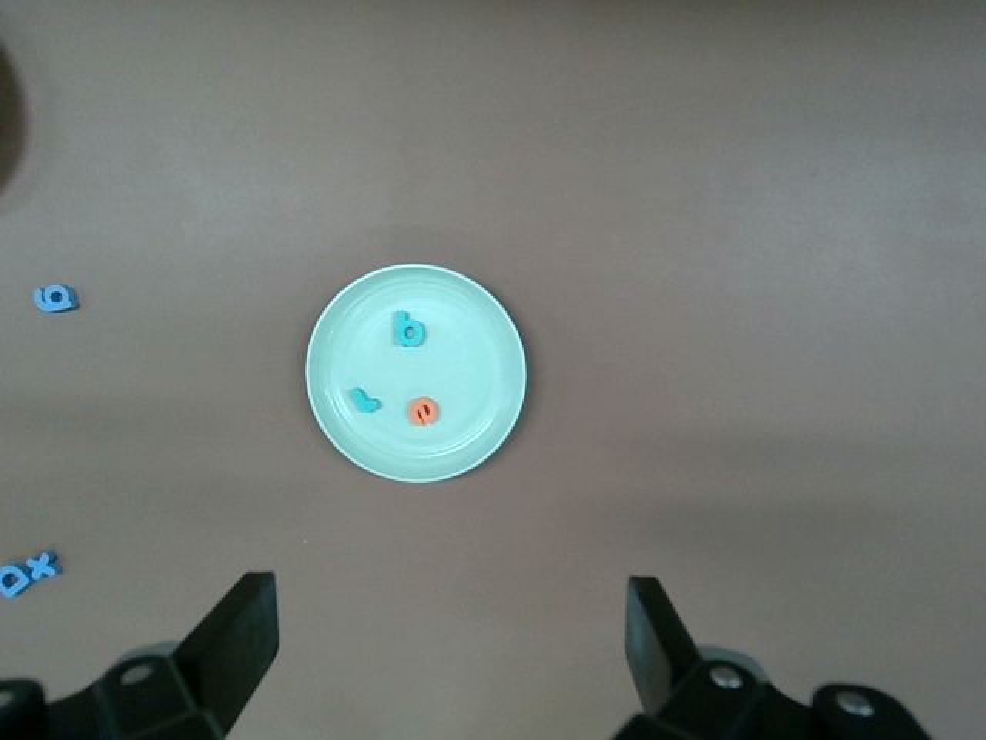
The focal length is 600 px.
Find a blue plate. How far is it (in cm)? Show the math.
Position in the image: (416, 369)
Endpoints: (307, 373), (526, 373)
Apparent size = 526 - 307 = 219 px
True size ~ 19.8 cm
Depth = focal length * true size / apparent size = 600 * 19.8 / 219 = 54.2 cm
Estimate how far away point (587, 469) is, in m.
0.568
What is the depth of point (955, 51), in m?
0.514
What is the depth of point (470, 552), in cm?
58.2
